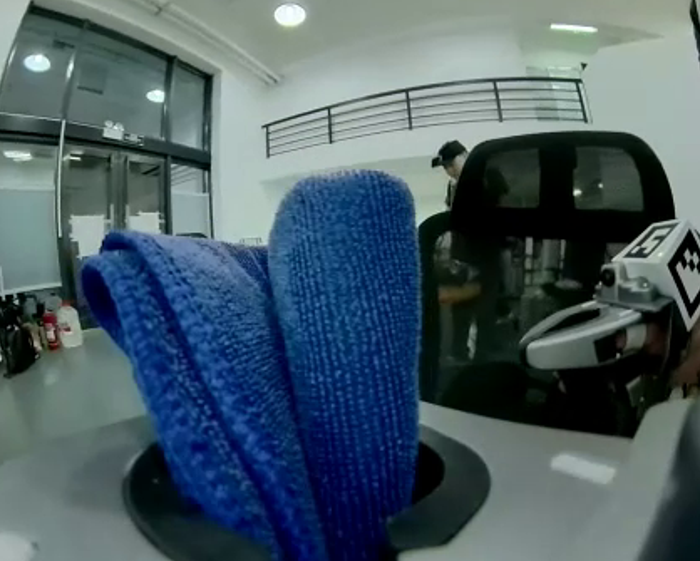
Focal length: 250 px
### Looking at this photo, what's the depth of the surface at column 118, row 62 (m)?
1.883 m.

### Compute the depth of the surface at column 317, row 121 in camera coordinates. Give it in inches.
168.9 in.

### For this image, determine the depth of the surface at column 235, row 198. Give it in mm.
4136 mm.

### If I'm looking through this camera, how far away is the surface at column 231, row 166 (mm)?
3970 mm.

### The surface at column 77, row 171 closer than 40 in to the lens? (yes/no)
No.

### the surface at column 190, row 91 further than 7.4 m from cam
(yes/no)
No.

